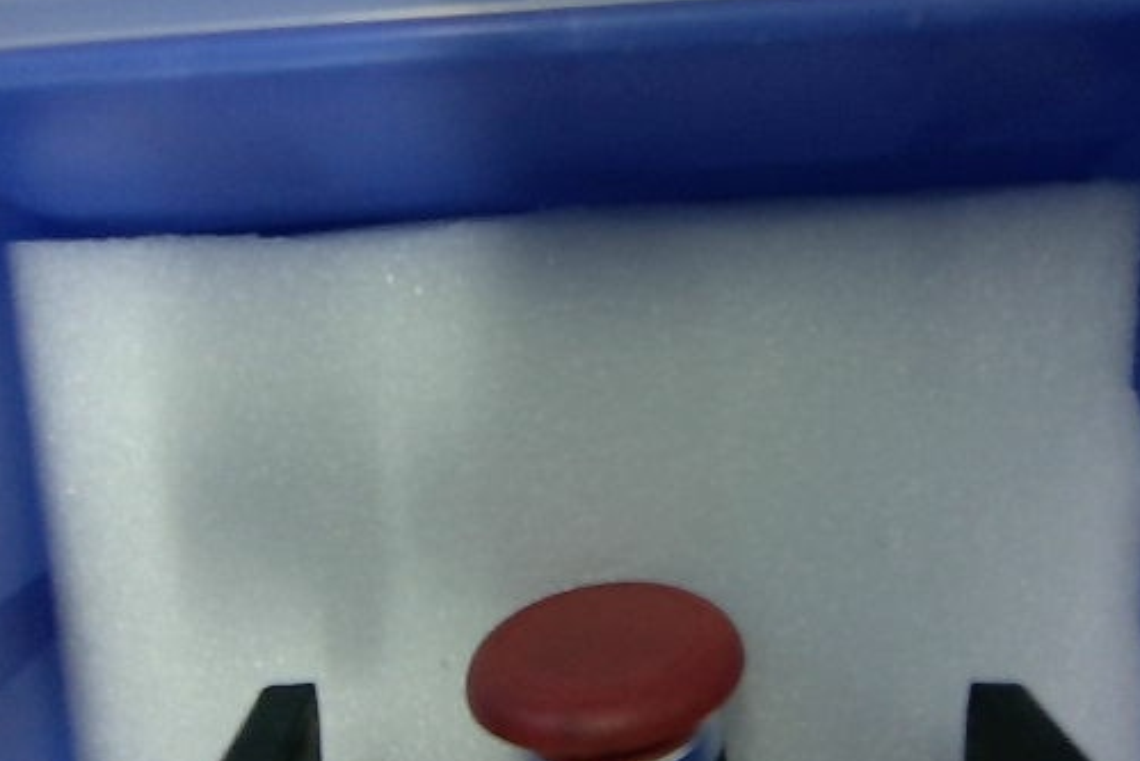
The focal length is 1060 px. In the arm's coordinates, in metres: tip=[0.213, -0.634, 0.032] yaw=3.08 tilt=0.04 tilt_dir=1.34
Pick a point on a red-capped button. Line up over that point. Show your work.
Red-capped button: pixel (608, 670)
Going straight down, the gripper lands at: (652, 703)
Error right in the picture ≈ -0.006 m
Error up in the picture ≈ 0.004 m
Picture right, in the arm's axes = (cos(yaw), sin(yaw)) = (cos(3.08), sin(3.08)) = (-0.998, 0.062)
Picture up, in the arm's axes = (-sin(yaw), cos(yaw)) = (-0.062, -0.998)
Move = error right × picture right + error up × picture up = -0.006 × (-0.998, 0.062) + 0.004 × (-0.062, -0.998) = (0.006, -0.004) m
New position = tip + move = (0.213, -0.634) + (0.006, -0.004) = (0.219, -0.638) m
Distance to move = √(0.006² + (-0.004)²) = 0.007 m
Lined up to begin with (within 0.02 m)? 0.007 < 0.02, so yes
